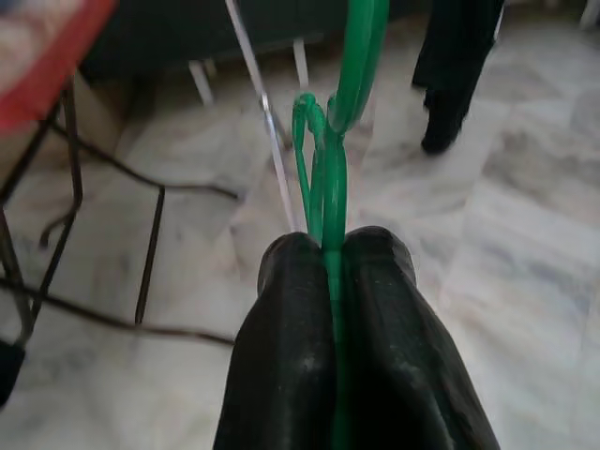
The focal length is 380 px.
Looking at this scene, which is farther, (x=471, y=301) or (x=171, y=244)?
(x=171, y=244)

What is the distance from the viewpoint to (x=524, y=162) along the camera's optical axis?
3.464 feet

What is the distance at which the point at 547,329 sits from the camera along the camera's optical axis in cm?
77.3

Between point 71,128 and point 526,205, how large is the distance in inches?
42.30

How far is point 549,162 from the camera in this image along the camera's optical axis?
104.2cm

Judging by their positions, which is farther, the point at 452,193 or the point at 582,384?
the point at 452,193

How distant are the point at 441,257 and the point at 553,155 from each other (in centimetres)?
48.2

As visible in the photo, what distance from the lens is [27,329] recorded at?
0.773 m

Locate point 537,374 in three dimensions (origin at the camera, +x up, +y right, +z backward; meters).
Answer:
(-0.289, 0.441, -0.721)

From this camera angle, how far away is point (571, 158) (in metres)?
1.038

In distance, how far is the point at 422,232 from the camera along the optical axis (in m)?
0.954

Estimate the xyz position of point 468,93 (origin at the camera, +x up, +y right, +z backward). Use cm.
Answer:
(29.6, 37.3, -87.1)

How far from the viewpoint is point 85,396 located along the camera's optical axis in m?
0.829

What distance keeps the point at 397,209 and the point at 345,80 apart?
3.190 ft

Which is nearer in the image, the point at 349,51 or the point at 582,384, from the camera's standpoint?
the point at 349,51

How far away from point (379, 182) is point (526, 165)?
0.401 m

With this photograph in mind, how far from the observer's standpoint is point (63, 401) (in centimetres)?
83.1
